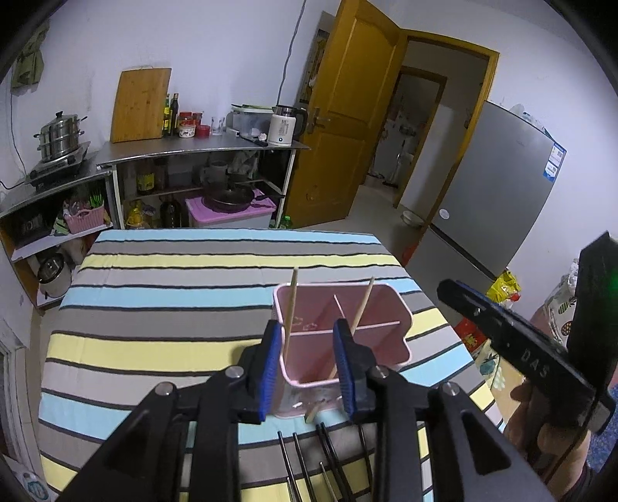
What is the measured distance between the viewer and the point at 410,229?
2.60m

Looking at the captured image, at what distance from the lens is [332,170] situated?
1.75 m

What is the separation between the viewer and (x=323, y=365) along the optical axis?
25.8 cm

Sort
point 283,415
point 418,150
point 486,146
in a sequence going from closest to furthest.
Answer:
point 283,415
point 486,146
point 418,150

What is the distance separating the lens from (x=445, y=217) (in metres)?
1.06

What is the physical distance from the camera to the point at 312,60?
1.30 m

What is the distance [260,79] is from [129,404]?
1.75 meters

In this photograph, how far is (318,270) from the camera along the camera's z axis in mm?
487

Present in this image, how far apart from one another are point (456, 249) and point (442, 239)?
9.5 centimetres

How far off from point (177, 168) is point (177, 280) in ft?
3.82

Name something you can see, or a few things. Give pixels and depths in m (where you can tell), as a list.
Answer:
- striped tablecloth [153,309]: 0.307 m
- pale wooden chopstick [291,309]
- pink plastic holder [386,309]: 0.275 m

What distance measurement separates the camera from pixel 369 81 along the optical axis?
4.369 feet

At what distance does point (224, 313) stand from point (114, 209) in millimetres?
945

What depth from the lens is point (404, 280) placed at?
1.707 feet

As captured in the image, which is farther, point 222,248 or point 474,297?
point 222,248

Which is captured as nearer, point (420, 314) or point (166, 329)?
point (166, 329)

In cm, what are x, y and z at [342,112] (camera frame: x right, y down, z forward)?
(25.8, -108.0, 141.3)

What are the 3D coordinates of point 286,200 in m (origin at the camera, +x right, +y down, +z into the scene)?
(-0.139, -0.462, 1.655)
